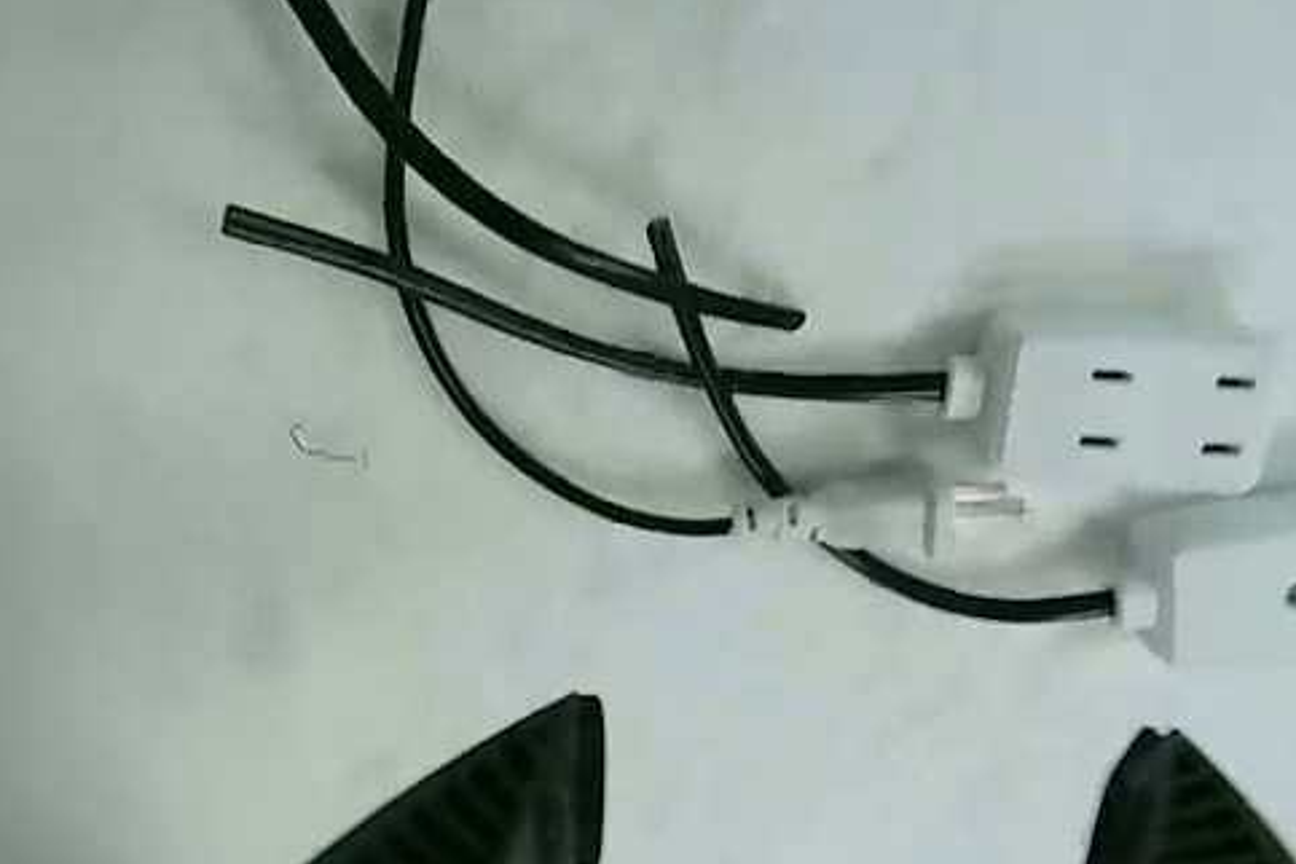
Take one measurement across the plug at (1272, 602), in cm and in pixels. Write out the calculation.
True span ≈ 3.1 cm
Endpoints: (1265, 495), (1276, 661)
Span in pixels = √((1276 − 1265)² + (661 − 495)²) = 166 px
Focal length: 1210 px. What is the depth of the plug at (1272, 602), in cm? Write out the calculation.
Distance from the camera = focal length × true span ÷ span in pixels = 1210 × 3.1 ÷ 166 = 22.6 cm
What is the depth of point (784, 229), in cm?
21.2
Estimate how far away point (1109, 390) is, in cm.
20.8
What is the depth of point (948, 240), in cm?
21.6
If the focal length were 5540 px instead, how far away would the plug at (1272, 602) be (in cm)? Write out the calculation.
Distance from the camera = focal length × true span ÷ span in pixels = 5540 × 3.1 ÷ 166 = 103.5 cm
